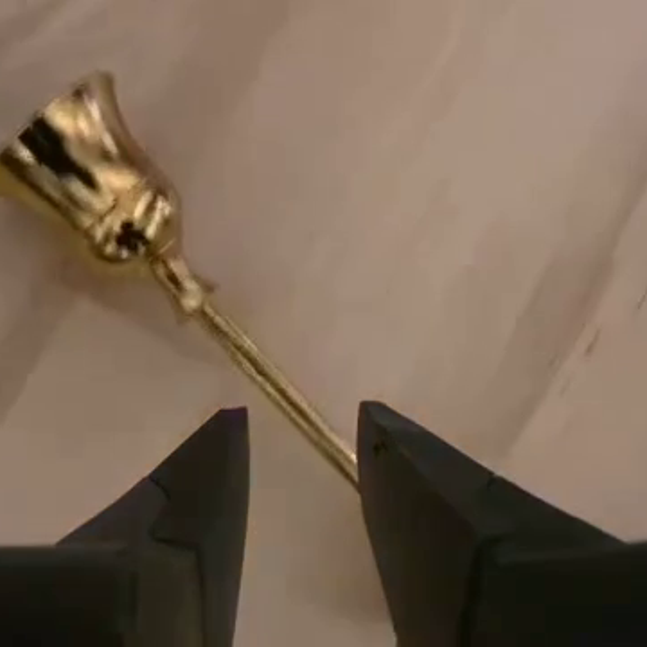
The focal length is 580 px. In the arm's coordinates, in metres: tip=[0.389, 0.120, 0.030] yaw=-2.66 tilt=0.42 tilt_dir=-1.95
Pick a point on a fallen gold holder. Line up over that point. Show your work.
Fallen gold holder: at (153, 234)
Going straight down, the gripper lands at: (242, 384)
Error right in the image ~ -0.025 m
Error up in the image ~ 0.036 m
Image right, in the arm's axes = (cos(yaw), sin(yaw)) = (cos(-2.66), sin(-2.66)) = (-0.886, -0.463)
Image up, in the arm's axes = (-sin(yaw), cos(yaw)) = (0.463, -0.886)
Move = error right * image right + error up * image up = -0.025 * (-0.886, -0.463) + 0.036 * (0.463, -0.886) = (0.039, -0.020) m
New position = tip + move = (0.389, 0.120) + (0.039, -0.020) = (0.428, 0.100) m
Length of the move = sqrt(0.039**2 + (-0.020)**2) = 0.044 m
Lined up before the move (within 0.02 m)? 0.044 >= 0.02, so no
